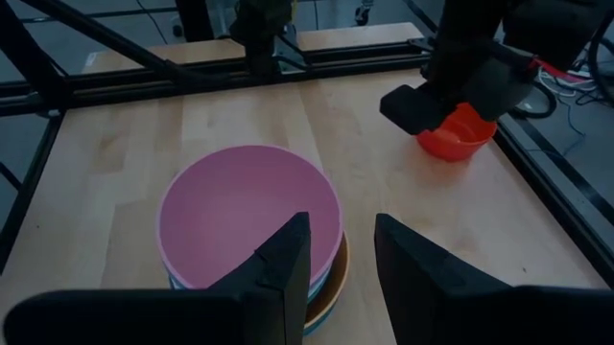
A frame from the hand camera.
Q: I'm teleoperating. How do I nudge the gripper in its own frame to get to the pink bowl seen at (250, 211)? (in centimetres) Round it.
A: Left 7 centimetres, down 9 centimetres, forward 19 centimetres.
